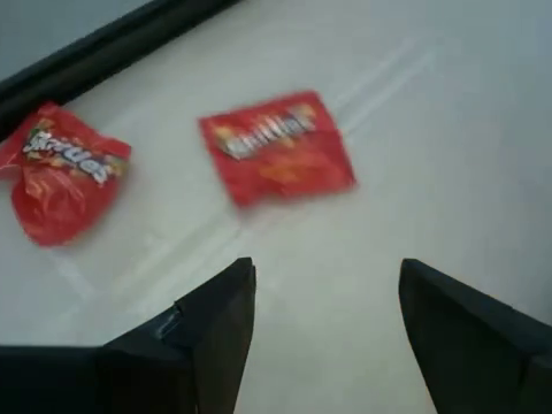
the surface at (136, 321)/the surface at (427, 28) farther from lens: The surface at (427, 28)
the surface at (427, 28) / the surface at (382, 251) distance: 18.7 centimeters
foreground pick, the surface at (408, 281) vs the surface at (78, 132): The surface at (408, 281)
